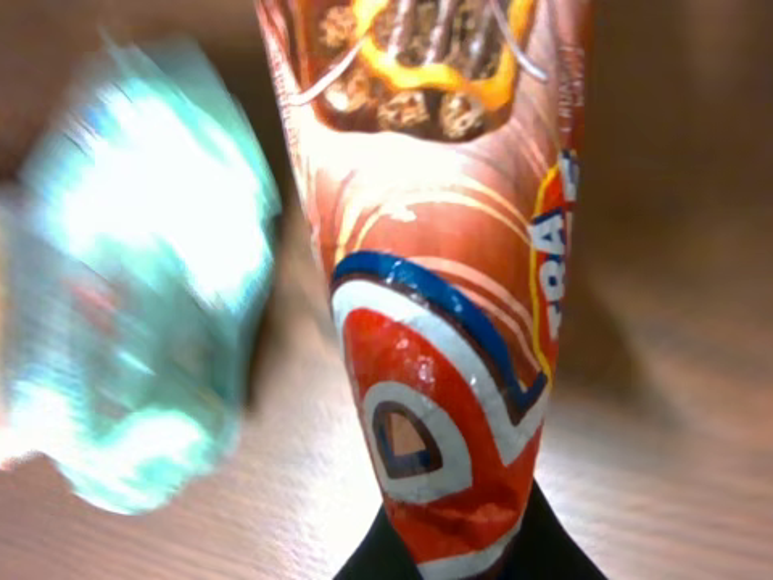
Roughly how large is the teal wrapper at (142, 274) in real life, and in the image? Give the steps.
Real span ≈ 13.2 cm
Endpoints: (122, 513), (163, 44)
Apparent span = √((163 − 122)² + (513 − 44)²) = 471 px
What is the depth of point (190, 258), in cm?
12.8
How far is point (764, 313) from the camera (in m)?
0.130
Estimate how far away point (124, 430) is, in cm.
12.1
